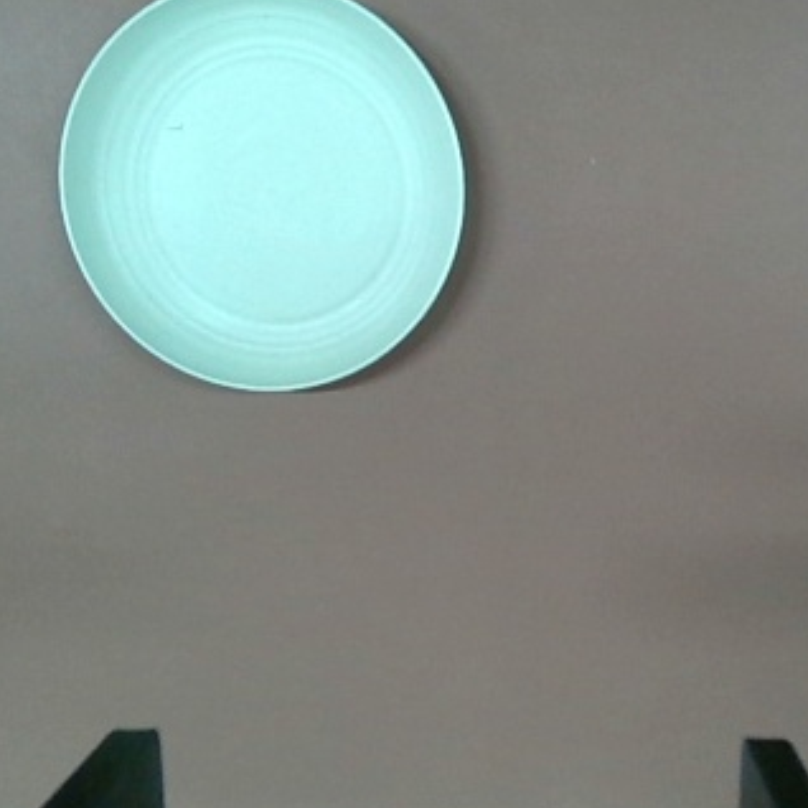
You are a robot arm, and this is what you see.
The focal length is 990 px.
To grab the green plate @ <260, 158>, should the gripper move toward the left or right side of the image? left
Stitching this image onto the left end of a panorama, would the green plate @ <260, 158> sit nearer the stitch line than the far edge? no
